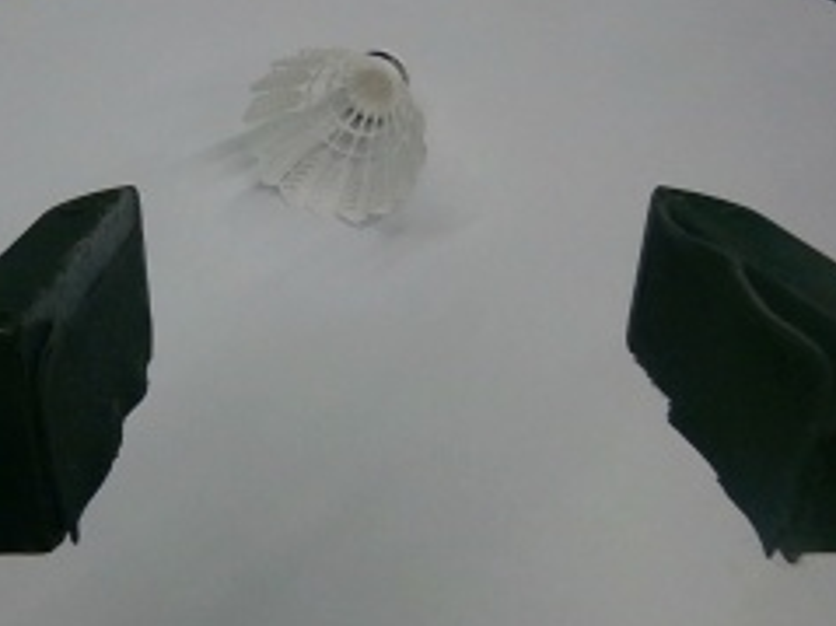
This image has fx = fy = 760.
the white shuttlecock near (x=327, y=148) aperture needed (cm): 6
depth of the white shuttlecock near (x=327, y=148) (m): 0.29
